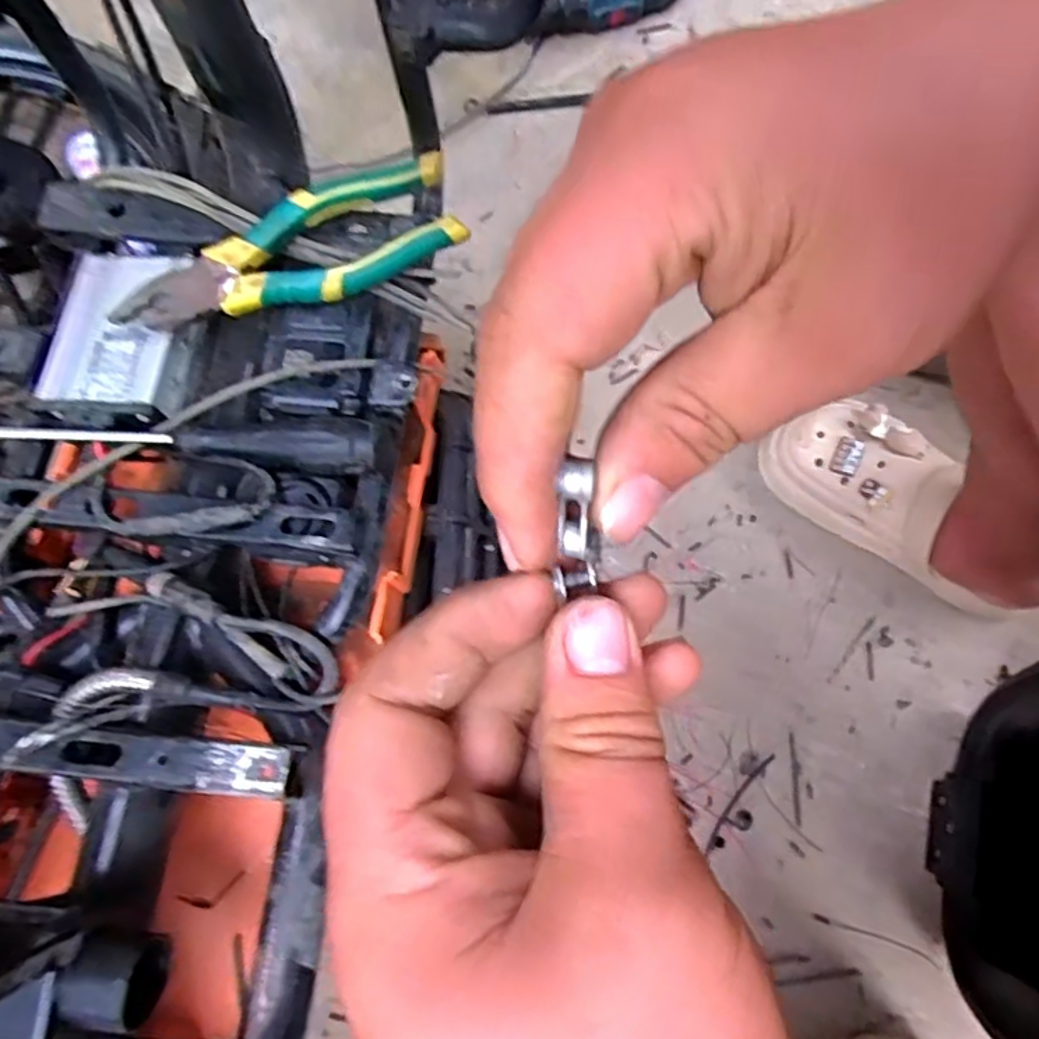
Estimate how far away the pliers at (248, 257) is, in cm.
42.5
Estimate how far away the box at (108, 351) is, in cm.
44.7
